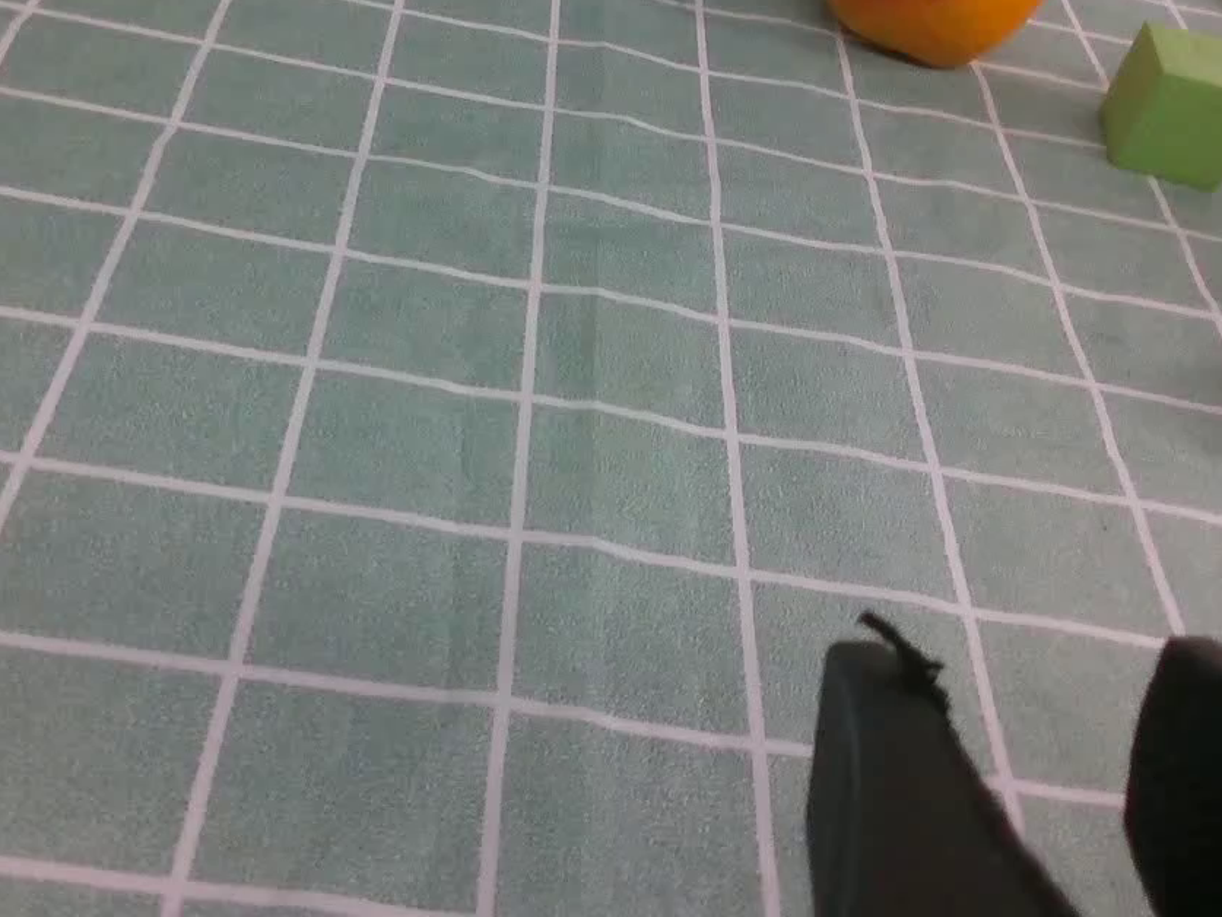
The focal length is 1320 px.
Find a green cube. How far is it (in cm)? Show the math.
Location: (1189, 94)
Edge pixels: (1167, 178), (1205, 34)
Apparent size = sqrt((1205 - 1167)^2 + (178 - 34)^2) = 149 px
Actual size ≈ 4.5 cm
Depth = focal length * actual size / apparent size = 1320 * 4.5 / 149 = 39.9 cm
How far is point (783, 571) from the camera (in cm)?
27.1
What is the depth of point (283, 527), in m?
0.25
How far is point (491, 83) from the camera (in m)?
0.38
